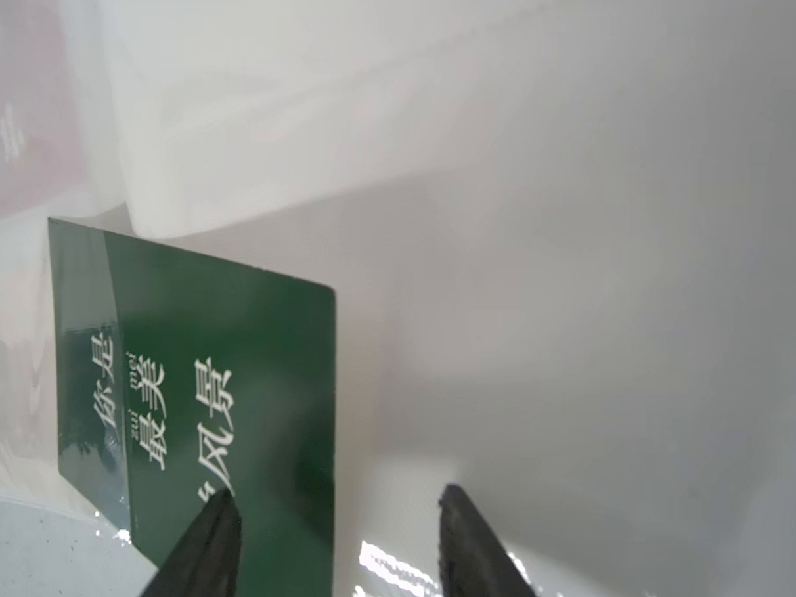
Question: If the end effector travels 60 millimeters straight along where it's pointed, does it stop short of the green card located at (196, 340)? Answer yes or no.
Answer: no

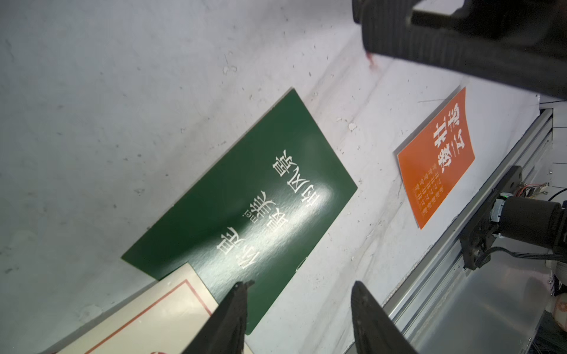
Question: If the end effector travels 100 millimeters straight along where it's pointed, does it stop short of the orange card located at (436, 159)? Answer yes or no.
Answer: yes

